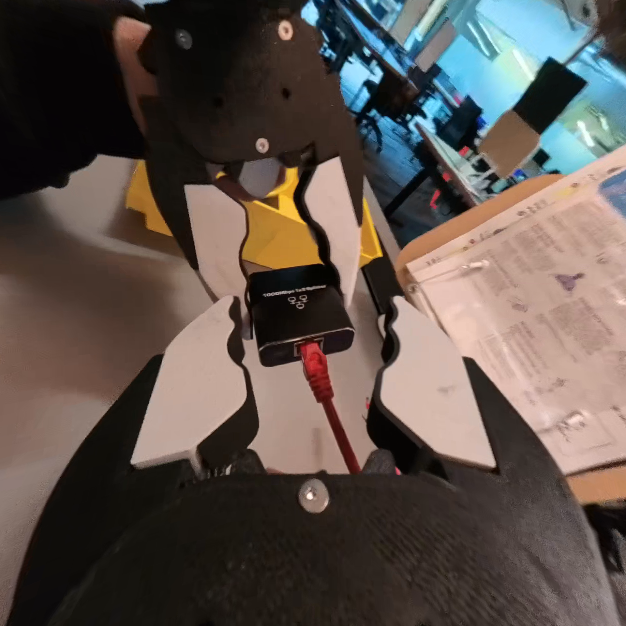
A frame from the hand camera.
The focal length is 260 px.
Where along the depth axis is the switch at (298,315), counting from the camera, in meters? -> 0.144
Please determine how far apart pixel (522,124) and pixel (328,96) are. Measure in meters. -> 1.964
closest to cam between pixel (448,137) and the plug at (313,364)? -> plug at (313,364)
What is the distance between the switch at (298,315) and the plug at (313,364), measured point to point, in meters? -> 0.029
